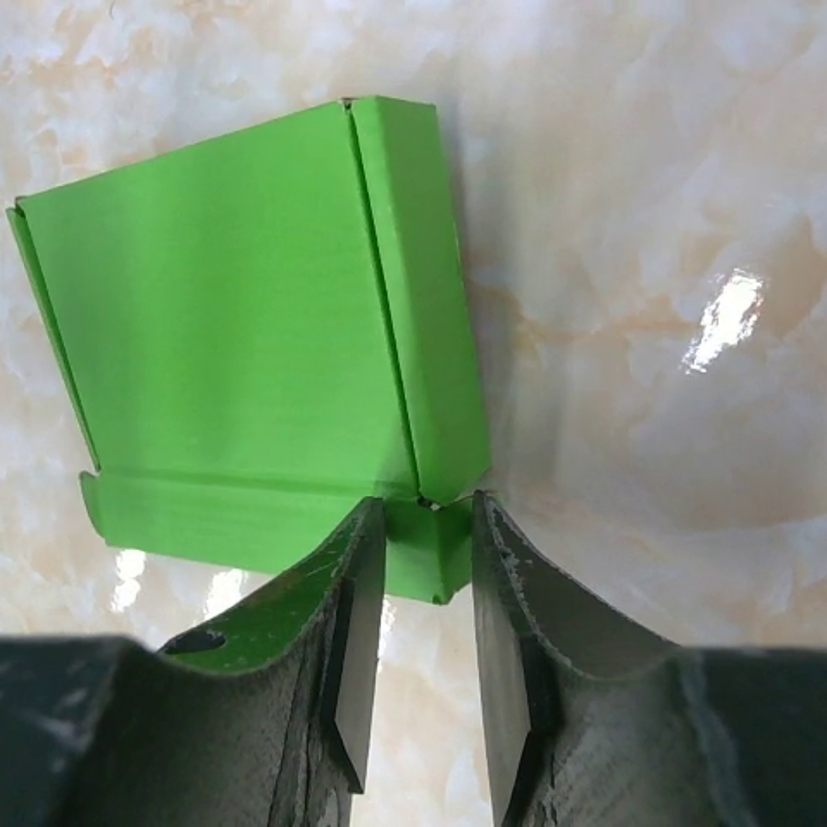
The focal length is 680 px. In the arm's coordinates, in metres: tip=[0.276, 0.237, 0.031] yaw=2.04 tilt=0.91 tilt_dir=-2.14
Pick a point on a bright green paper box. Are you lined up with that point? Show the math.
Bright green paper box: at (248, 292)
Going straight down, the gripper lands at: (429, 510)
Error right in the picture ≈ -0.039 m
Error up in the picture ≈ 0.048 m
Picture right, in the arm's axes = (cos(yaw), sin(yaw)) = (cos(2.04), sin(2.04)) = (-0.452, 0.892)
Picture up, in the arm's axes = (-sin(yaw), cos(yaw)) = (-0.892, -0.452)
Move = error right × picture right + error up × picture up = -0.039 × (-0.452, 0.892) + 0.048 × (-0.892, -0.452) = (-0.025, -0.056) m
Target = tip + move = (0.276, 0.237) + (-0.025, -0.056) = (0.251, 0.181) m
Length of the move = √((-0.025)² + (-0.056)²) = 0.061 m
Lined up (within 0.02 m)? 0.061 ≥ 0.02, so no
